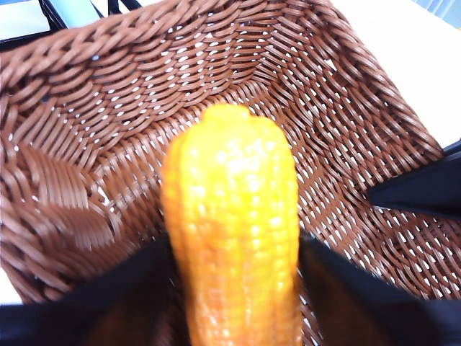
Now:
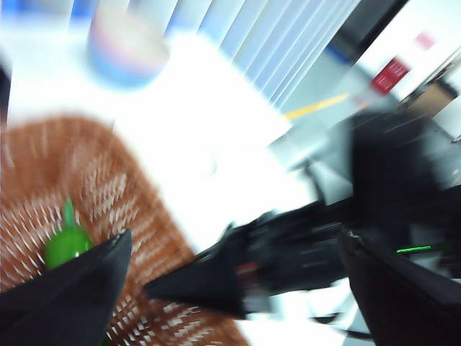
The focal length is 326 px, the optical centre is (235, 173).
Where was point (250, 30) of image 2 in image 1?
out of view
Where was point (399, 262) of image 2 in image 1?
on the gripper
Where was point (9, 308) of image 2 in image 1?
on the gripper
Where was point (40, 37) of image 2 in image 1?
out of view
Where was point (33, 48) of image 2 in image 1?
out of view
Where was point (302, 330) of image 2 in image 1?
out of view
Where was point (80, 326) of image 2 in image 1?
on the gripper
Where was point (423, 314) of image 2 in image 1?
on the gripper
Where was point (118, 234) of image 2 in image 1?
on the gripper
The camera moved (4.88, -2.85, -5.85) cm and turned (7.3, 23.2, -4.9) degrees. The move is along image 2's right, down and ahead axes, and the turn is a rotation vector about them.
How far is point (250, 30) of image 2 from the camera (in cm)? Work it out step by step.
Same point in image 1: out of view, so can't triangulate
Depth: about 105.0 cm
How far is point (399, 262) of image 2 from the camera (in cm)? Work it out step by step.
Same point in image 1: it moves with the camera, so can't triangulate
Depth: about 9.9 cm
